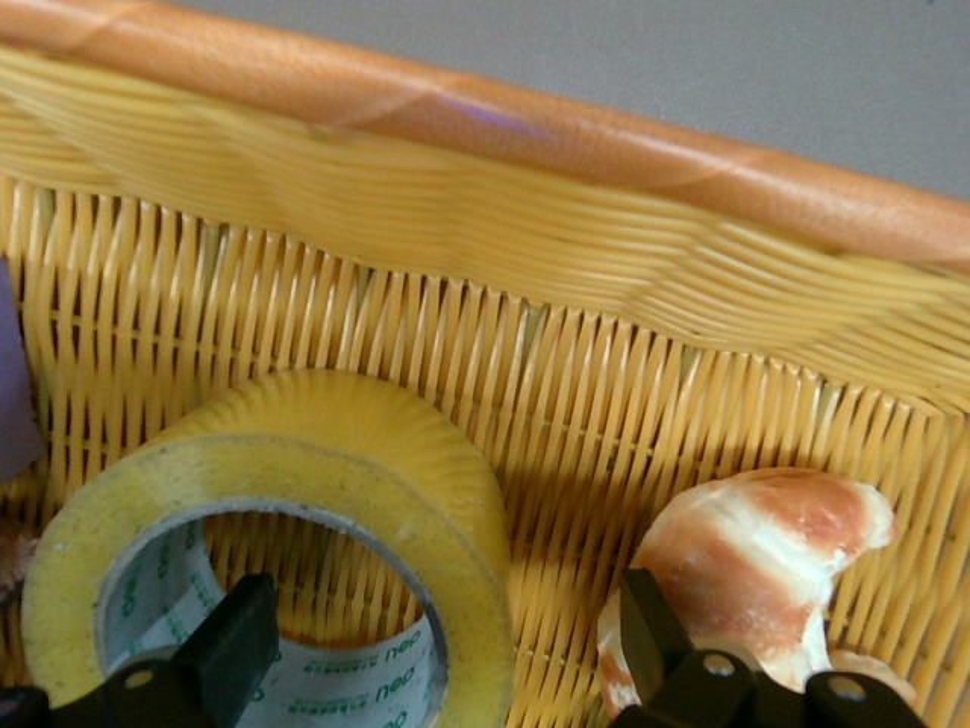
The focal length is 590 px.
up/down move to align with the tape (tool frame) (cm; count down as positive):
-4.7
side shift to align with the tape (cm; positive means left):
1.7
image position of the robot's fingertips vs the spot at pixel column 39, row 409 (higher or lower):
lower
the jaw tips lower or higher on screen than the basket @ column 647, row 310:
lower
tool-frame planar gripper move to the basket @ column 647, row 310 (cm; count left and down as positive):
[-4.9, -7.5]
